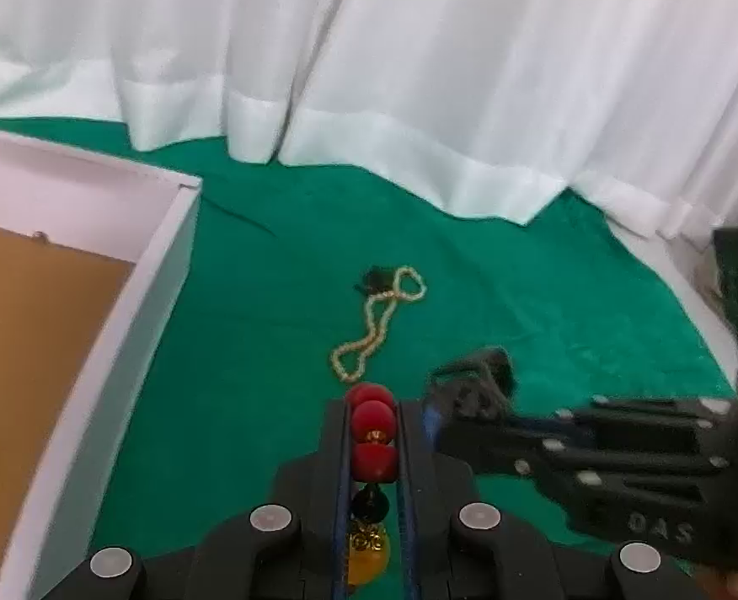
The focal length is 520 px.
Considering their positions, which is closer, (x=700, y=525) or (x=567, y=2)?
(x=700, y=525)

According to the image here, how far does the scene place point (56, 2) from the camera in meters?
0.478

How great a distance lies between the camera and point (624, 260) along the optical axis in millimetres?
798

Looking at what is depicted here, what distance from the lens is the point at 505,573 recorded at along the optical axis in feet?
0.217

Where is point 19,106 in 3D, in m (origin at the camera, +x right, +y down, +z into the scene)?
(-0.463, -0.252, 0.545)

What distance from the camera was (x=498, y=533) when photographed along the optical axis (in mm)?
75

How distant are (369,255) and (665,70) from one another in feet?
2.079

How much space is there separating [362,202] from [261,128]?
0.161 m

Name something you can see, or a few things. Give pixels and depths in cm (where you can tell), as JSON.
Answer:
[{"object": "red bead bracelet", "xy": [371, 441]}, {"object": "white box", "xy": [137, 332], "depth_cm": 31.0}]

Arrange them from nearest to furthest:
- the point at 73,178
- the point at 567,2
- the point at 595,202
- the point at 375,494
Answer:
1. the point at 375,494
2. the point at 73,178
3. the point at 567,2
4. the point at 595,202

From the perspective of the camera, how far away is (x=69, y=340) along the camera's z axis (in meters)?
0.361

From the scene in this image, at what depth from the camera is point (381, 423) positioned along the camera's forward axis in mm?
115

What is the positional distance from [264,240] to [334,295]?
0.326ft

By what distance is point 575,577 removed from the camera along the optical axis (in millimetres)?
69

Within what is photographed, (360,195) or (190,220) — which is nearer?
(190,220)

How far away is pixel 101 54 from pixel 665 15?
83.9 cm

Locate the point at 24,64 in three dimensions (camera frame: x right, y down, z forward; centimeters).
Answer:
(-44.0, -29.6, 51.2)

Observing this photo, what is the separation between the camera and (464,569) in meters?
0.072
